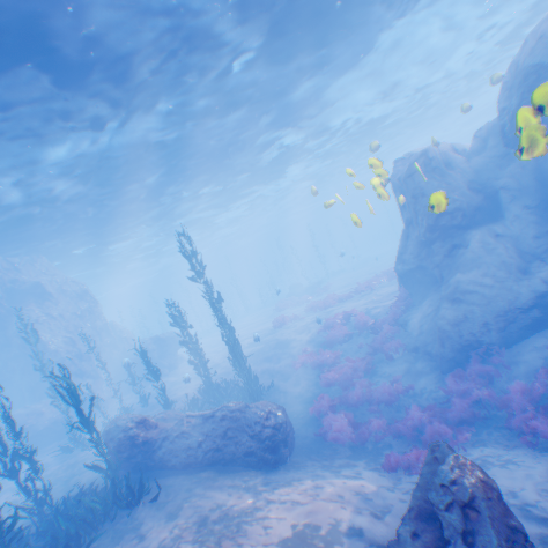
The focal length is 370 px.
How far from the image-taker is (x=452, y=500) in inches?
202

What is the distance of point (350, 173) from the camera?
11.0 m

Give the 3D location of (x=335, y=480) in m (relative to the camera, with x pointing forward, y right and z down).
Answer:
(9.25, 1.58, 5.38)

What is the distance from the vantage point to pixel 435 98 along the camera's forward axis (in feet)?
121

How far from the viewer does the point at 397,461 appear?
985cm

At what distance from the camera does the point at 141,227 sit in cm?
3372

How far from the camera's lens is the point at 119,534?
8166 millimetres

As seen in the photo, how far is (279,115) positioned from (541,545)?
22.7 meters

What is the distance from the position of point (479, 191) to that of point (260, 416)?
12.3 meters

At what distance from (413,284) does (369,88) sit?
14.9 m

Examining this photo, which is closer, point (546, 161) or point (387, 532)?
point (387, 532)

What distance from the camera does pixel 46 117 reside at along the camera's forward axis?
13.5 metres

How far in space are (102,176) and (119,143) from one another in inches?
128

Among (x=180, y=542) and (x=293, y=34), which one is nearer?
(x=180, y=542)

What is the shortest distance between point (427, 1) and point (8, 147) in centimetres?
1926

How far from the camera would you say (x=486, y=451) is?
384 inches

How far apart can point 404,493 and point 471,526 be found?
3.65 meters

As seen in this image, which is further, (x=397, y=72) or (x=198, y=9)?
(x=397, y=72)

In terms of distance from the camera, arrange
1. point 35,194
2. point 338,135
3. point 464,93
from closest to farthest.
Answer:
point 35,194 < point 338,135 < point 464,93

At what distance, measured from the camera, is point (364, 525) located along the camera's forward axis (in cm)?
687

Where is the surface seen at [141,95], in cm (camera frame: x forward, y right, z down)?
(1504, -530, -697)

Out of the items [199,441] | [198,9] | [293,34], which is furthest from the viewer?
[293,34]

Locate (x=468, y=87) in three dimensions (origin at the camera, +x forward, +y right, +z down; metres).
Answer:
(38.40, 18.24, -17.37)
